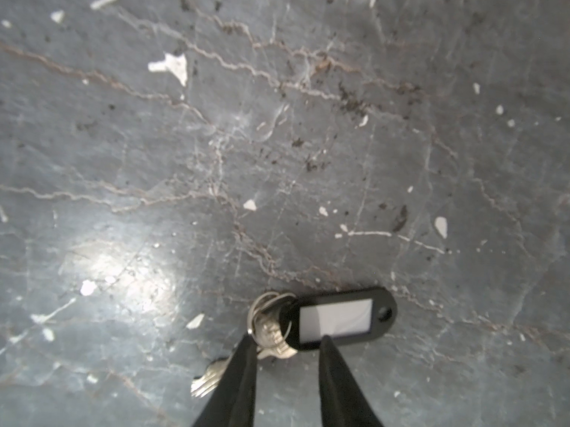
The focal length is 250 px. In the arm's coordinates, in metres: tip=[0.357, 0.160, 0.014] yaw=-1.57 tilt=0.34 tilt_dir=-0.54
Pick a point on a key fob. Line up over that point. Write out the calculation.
Key fob: at (355, 316)
Where the gripper would land: (291, 340)
Offset right in the image ≈ 0.026 m
Offset up in the image ≈ 0.006 m
Image right, in the arm's axes = (cos(yaw), sin(yaw)) = (cos(-1.57), sin(-1.57)) = (0.001, -1.000)
Image up, in the arm's axes = (-sin(yaw), cos(yaw)) = (1.000, 0.001)
Move = offset right * image right + offset up * image up = 0.026 * (0.001, -1.000) + 0.006 * (1.000, 0.001) = (0.006, -0.026) m
Target = tip + move = (0.357, 0.160) + (0.006, -0.026) = (0.363, 0.134) m
Length of the move = sqrt(0.006^2 + (-0.026)^2) = 0.027 m
Lined up to begin with (within 0.02 m)? 0.027 >= 0.02, so no
